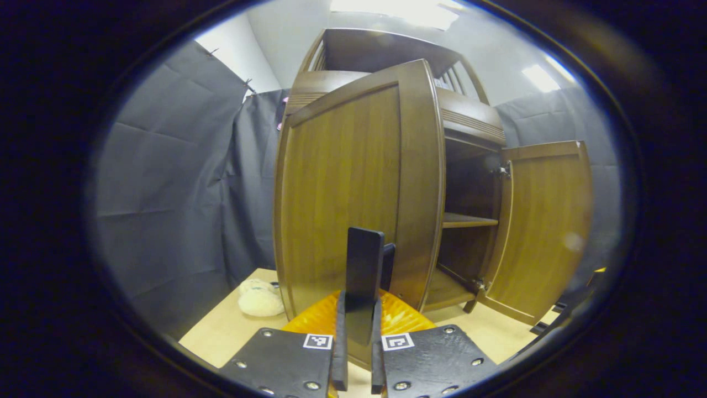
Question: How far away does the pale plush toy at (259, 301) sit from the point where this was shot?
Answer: 37.3 centimeters

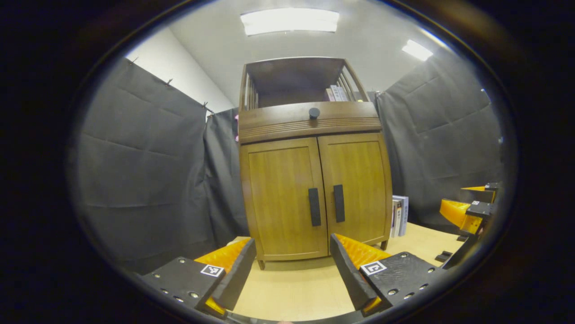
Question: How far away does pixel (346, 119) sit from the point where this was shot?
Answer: 52.0 centimeters

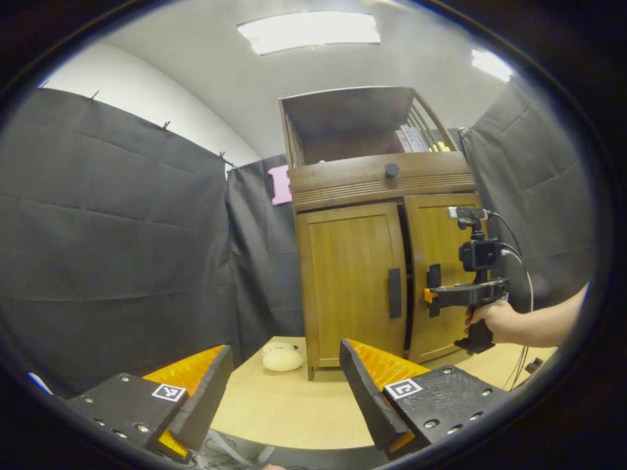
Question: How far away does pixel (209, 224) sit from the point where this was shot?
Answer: 109.3 centimeters

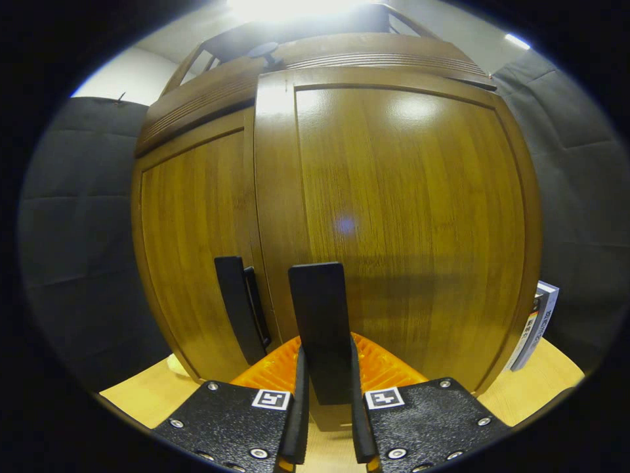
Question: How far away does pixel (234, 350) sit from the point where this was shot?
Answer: 23.1 centimeters

